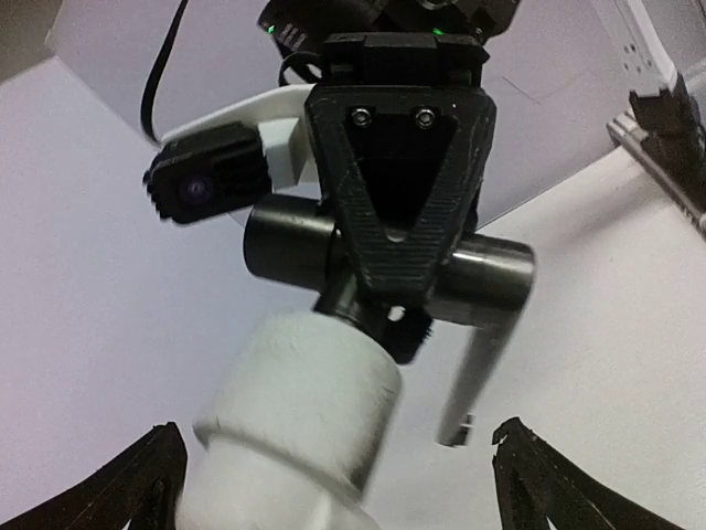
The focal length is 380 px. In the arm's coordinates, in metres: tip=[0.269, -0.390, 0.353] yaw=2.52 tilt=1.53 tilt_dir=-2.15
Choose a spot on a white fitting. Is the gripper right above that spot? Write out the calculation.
White fitting: pixel (292, 430)
Going straight down, the gripper lands: below the image
Error right in the image ~ 0.021 m
Error up in the image ~ -0.021 m, after correcting for the viewing angle (in raw pixels, the point is above the landing spot)
Image right, in the arm's axes = (cos(yaw), sin(yaw)) = (cos(2.52), sin(2.52)) = (-0.813, 0.582)
Image up, in the arm's axes = (-sin(yaw), cos(yaw)) = (-0.582, -0.813)
Move = error right * image right + error up * image up = 0.021 * (-0.813, 0.582) + (-0.021) * (-0.582, -0.813) = (-0.005, 0.029) m
Target = tip + move = (0.269, -0.390) + (-0.005, 0.029) = (0.264, -0.361) m
Distance to move = sqrt((-0.005)**2 + 0.029**2) = 0.029 m
Lined up (within 0.02 m)? 0.029 >= 0.02, so no
